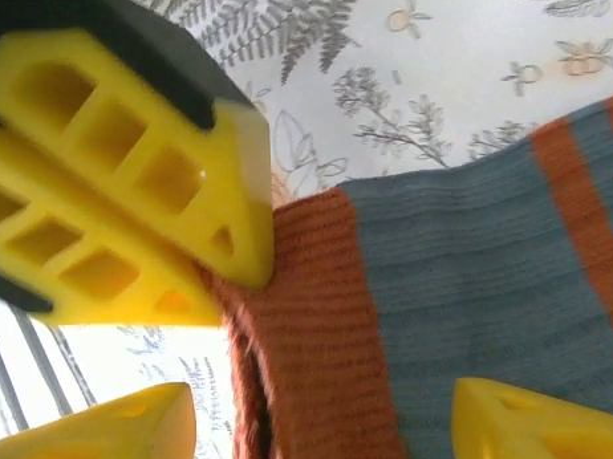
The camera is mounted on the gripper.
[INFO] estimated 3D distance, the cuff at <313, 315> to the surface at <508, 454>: 0.049 m
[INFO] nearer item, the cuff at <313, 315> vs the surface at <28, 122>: the surface at <28, 122>
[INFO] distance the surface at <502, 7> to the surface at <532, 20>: 0.011 m
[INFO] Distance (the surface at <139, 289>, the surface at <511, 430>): 0.068 m
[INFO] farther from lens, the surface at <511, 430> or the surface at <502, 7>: the surface at <502, 7>
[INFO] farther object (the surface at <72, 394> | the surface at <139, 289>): the surface at <72, 394>
